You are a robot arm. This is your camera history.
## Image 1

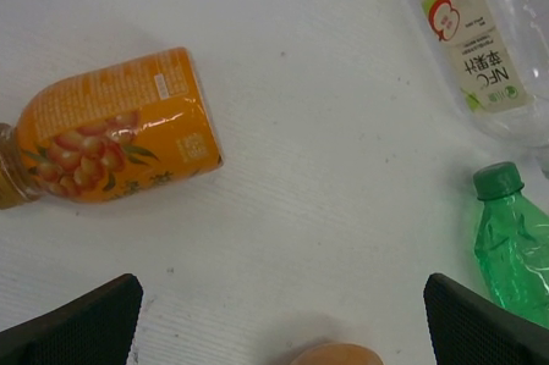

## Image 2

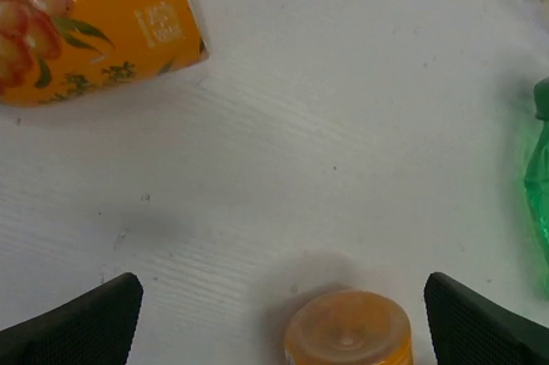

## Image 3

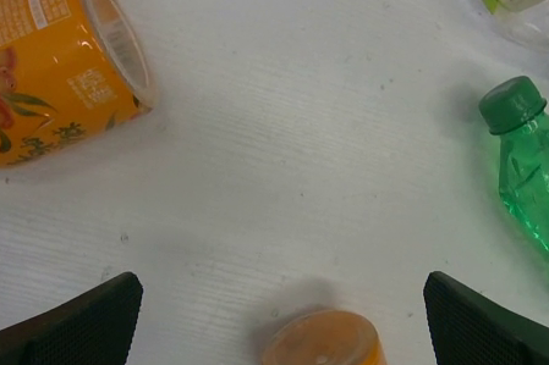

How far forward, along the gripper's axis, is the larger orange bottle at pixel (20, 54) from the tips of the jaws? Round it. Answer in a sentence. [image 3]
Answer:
The remaining forward travel before the fingers are even with the larger orange bottle at pixel (20, 54) is 8 cm.
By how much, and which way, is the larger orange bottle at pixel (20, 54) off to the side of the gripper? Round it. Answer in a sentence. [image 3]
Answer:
The horizontal offset in the image from the tool tip to the larger orange bottle at pixel (20, 54) is 9 cm left.
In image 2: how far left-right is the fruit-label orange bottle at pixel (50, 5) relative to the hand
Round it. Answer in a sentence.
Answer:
Seen from the wrist camera, the fruit-label orange bottle at pixel (50, 5) is offset from the fingertips by 7 cm left.
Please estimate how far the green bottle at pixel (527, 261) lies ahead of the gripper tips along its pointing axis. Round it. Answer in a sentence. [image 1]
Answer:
Moving straight along its axis, the tool tip reaches the level of the green bottle at pixel (527, 261) after 12 cm.
